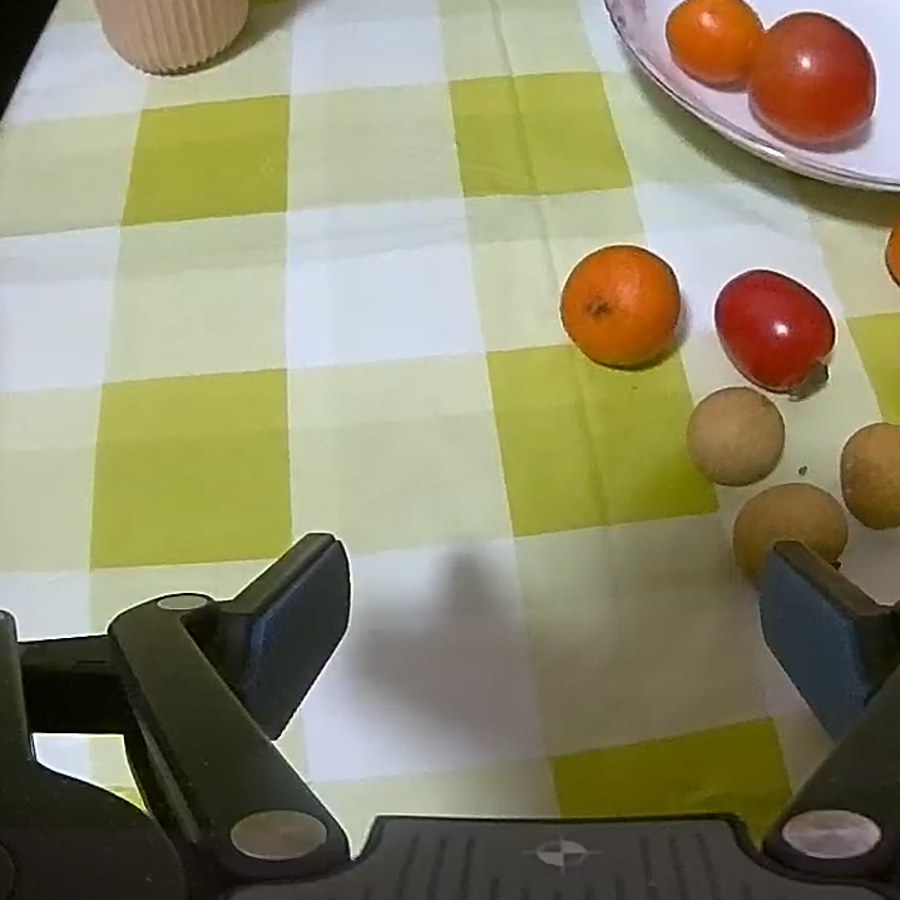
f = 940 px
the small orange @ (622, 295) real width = 3.2 centimetres
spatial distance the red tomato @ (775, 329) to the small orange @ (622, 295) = 4.4 centimetres
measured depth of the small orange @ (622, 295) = 24.8 centimetres
